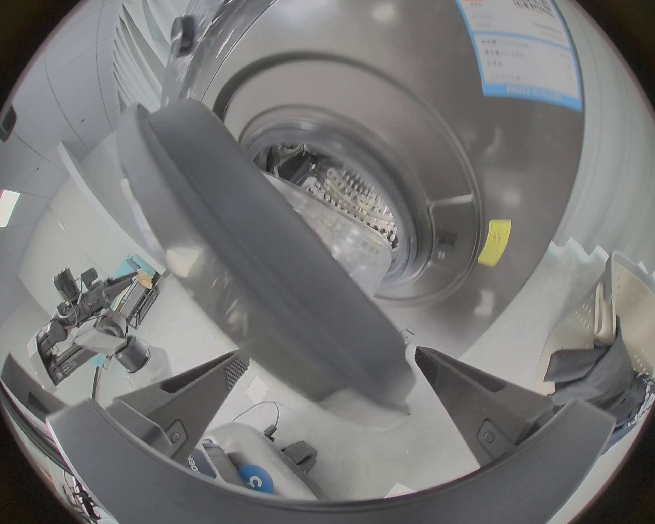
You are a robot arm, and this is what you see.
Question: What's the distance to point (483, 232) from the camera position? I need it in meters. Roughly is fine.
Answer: It's 0.12 m away.

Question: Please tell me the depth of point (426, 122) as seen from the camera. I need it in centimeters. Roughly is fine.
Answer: It's roughly 9 cm from the lens.

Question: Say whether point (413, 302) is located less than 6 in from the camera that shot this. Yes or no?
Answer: No.

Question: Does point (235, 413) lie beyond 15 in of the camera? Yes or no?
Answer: Yes.

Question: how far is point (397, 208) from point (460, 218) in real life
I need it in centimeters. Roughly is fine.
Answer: Estimated: 6 cm.

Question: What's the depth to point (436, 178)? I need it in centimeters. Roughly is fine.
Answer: About 12 cm from the camera.

